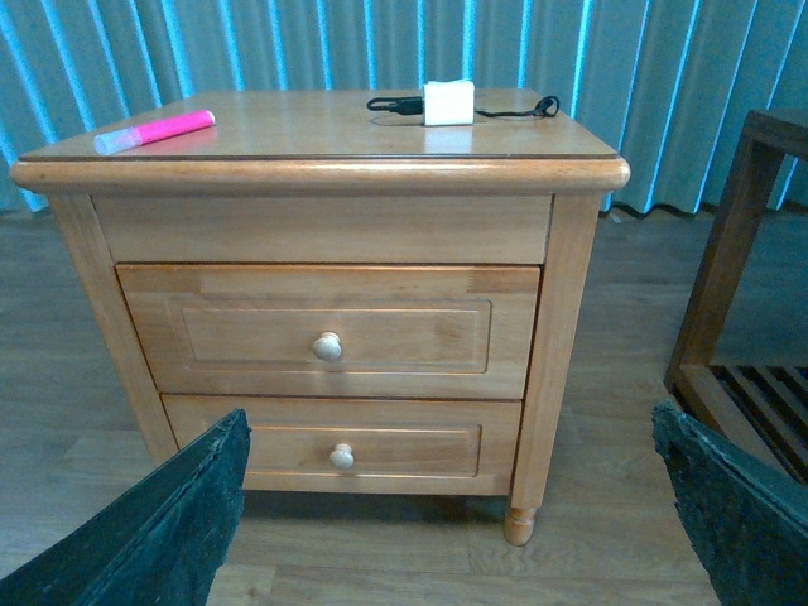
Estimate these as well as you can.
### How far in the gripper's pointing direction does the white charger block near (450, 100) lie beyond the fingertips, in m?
0.419 m

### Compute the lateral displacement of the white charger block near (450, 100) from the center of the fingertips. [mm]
right 32 mm

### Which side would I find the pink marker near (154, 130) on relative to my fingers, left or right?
left

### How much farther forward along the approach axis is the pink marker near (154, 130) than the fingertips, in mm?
372 mm

